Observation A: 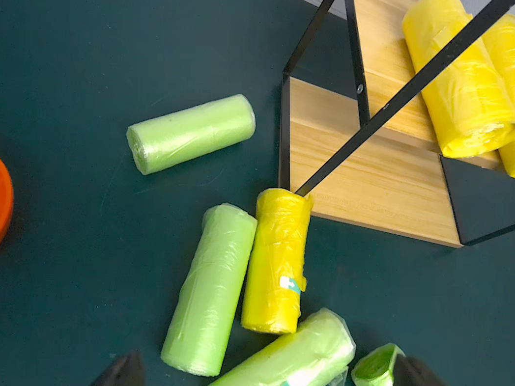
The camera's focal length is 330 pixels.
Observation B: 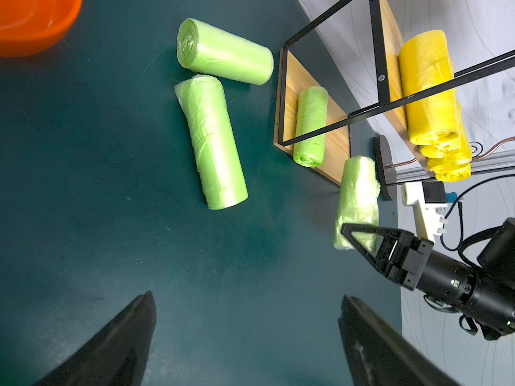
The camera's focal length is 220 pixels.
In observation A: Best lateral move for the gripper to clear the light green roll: left.
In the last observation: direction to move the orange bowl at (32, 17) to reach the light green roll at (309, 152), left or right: right
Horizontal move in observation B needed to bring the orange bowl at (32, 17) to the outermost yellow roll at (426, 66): right.
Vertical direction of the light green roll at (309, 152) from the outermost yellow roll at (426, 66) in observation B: down
